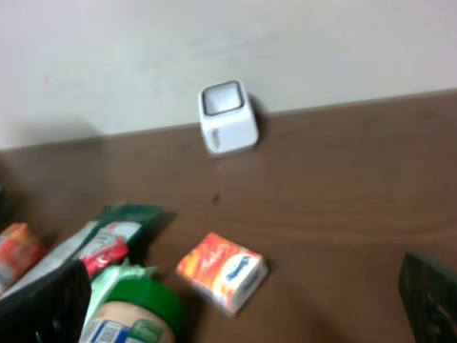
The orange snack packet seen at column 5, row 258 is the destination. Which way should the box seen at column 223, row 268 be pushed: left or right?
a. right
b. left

b. left

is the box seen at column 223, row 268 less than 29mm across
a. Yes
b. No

b. No

